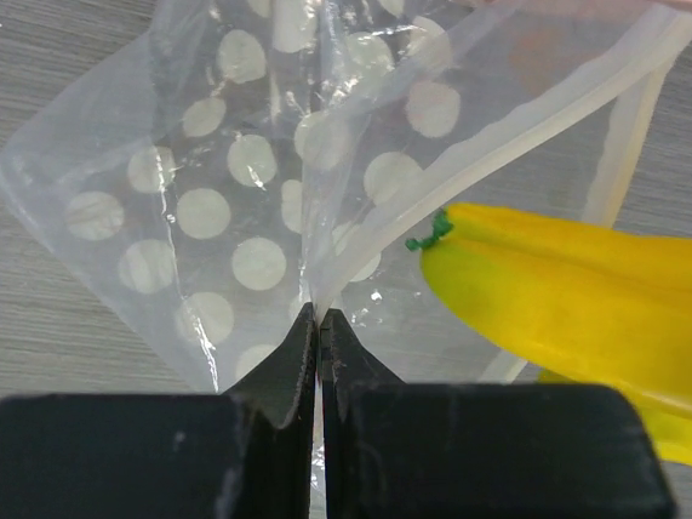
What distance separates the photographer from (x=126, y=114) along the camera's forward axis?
0.869 feet

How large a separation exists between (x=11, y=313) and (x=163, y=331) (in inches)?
3.51

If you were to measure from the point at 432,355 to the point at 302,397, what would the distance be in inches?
10.64

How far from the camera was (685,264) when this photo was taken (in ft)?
0.41

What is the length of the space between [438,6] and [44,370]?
0.33 metres

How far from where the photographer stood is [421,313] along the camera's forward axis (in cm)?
33.1

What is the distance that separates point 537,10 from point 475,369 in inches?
9.52

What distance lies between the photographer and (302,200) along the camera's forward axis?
0.957 ft

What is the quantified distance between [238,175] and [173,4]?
97mm

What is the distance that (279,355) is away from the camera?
0.348 ft

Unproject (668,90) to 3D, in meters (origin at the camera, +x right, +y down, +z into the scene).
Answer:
(0.216, -0.113, 0.321)

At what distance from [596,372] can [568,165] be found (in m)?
0.24

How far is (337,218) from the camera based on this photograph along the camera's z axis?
0.29 meters

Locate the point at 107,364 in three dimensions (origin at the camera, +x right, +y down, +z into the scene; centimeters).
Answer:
(-15.3, 6.7, 29.9)

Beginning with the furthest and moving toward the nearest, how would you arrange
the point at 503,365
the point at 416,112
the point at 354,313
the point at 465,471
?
the point at 503,365
the point at 354,313
the point at 416,112
the point at 465,471

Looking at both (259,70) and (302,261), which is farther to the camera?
(302,261)

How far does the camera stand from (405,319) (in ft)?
1.08

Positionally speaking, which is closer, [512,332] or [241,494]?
[241,494]

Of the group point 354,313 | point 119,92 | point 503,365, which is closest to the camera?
point 119,92

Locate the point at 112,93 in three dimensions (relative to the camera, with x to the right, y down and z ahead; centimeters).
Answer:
(-13.1, -9.2, 26.1)

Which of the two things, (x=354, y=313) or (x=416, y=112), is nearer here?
(x=416, y=112)

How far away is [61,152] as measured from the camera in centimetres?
26.3

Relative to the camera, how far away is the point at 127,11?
252mm
